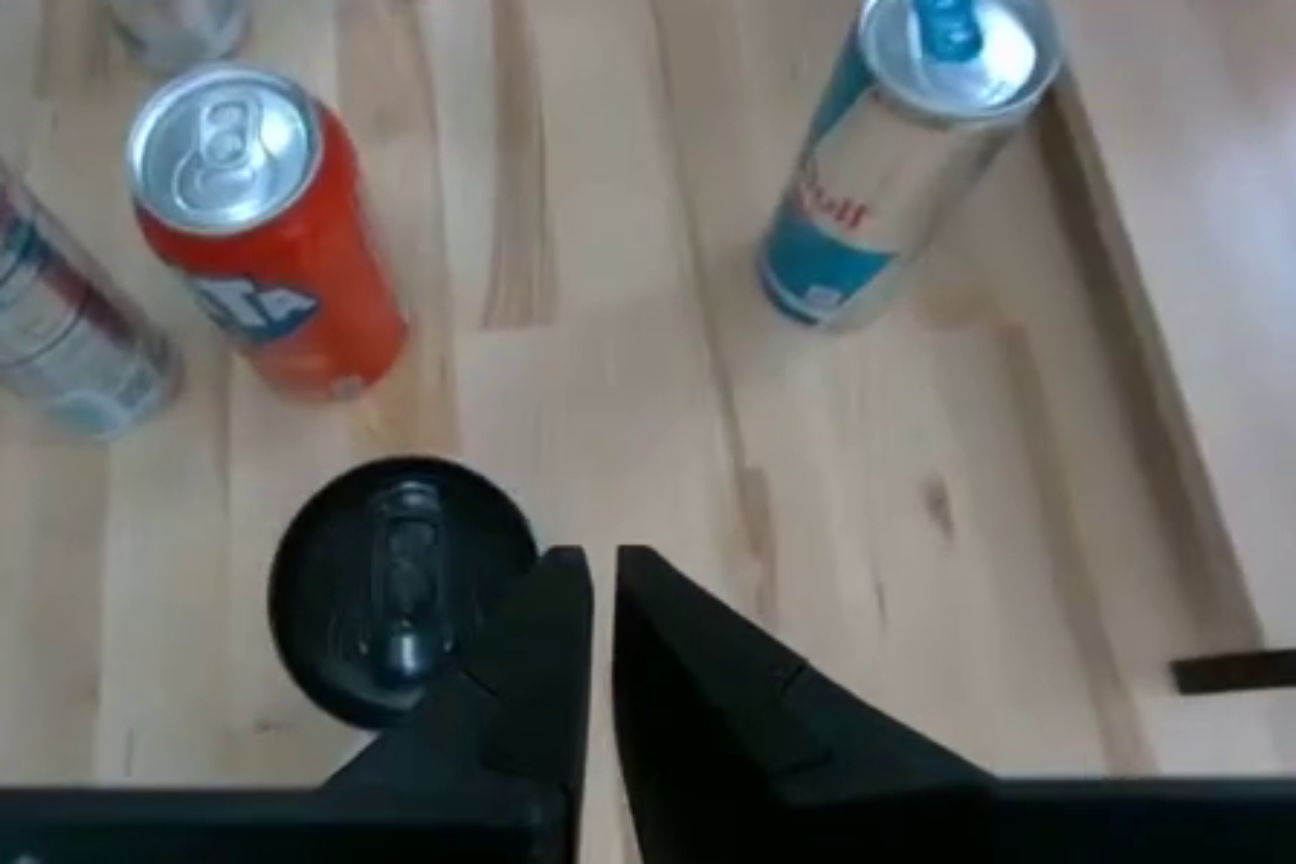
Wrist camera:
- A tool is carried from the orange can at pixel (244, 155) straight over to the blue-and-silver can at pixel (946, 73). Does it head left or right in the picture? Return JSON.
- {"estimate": "right"}
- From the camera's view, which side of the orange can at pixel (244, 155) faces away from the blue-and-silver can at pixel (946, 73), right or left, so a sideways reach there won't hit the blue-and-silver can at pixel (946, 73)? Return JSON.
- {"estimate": "left"}
